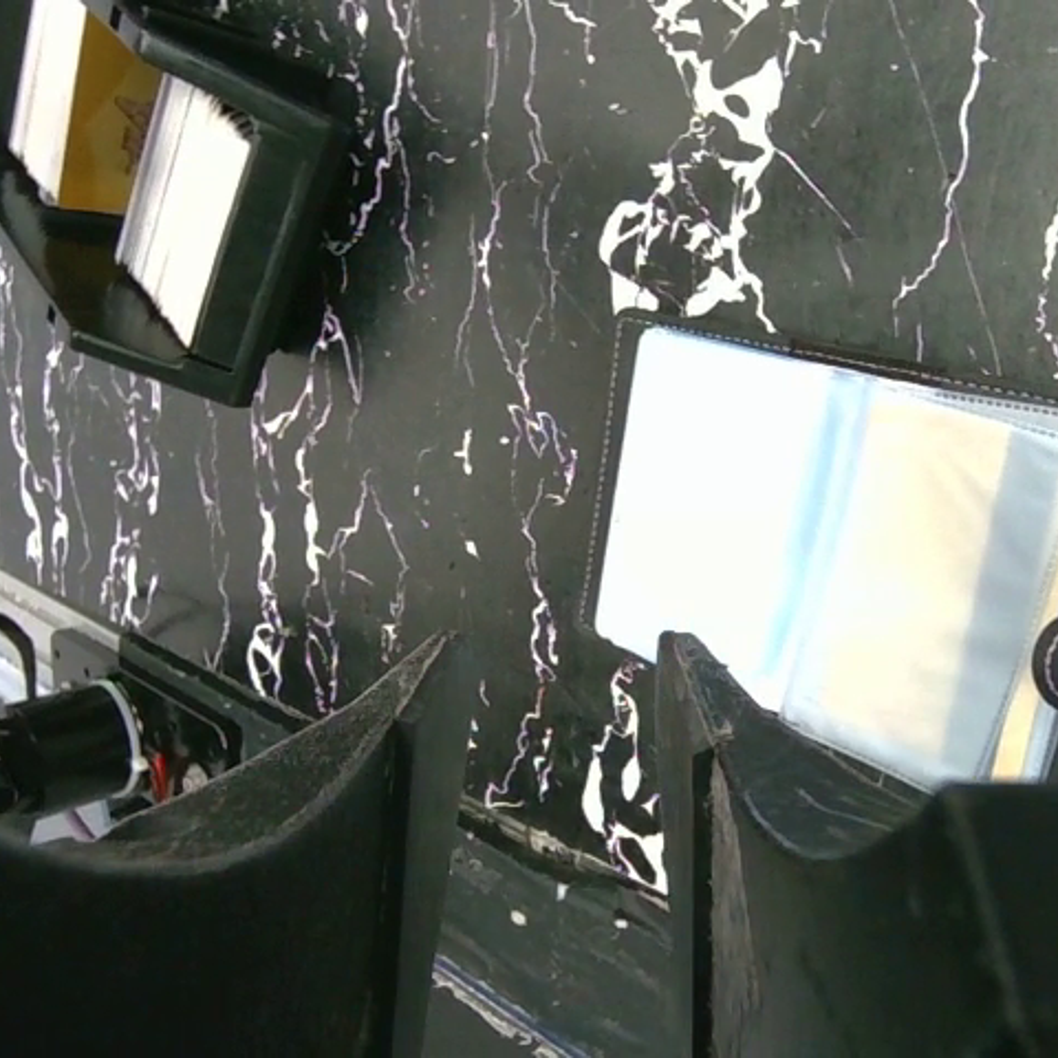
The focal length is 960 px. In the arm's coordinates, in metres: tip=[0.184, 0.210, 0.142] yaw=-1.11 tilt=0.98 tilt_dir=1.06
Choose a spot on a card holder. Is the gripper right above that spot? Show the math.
Card holder: pixel (889, 523)
Where the gripper would land: (880, 563)
Offset right in the picture ~ 0.002 m
Offset up in the picture ~ 0.010 m
Picture right, in the arm's axes = (cos(yaw), sin(yaw)) = (cos(-1.11), sin(-1.11)) = (0.445, -0.896)
Picture up, in the arm's axes = (-sin(yaw), cos(yaw)) = (0.896, 0.445)
Move = offset right * picture right + offset up * picture up = 0.002 * (0.445, -0.896) + 0.010 * (0.896, 0.445) = (0.010, 0.003) m
Target = tip + move = (0.184, 0.210) + (0.010, 0.003) = (0.194, 0.213) m
Distance to move = sqrt(0.010**2 + 0.003**2) = 0.010 m
Lined up (within 0.02 m)? 0.010 < 0.02, so yes
